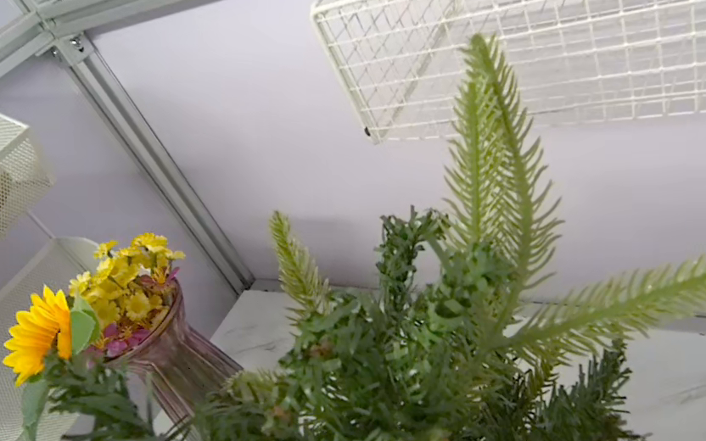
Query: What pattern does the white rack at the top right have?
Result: It has an open wire grid pattern.
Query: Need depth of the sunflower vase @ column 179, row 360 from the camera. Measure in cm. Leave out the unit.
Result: 54.4
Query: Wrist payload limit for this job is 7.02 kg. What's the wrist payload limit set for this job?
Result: 7.02 kg
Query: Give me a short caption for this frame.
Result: Artificial greenery and flowers by a wall
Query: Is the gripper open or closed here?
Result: Can't tell, no gripper in view
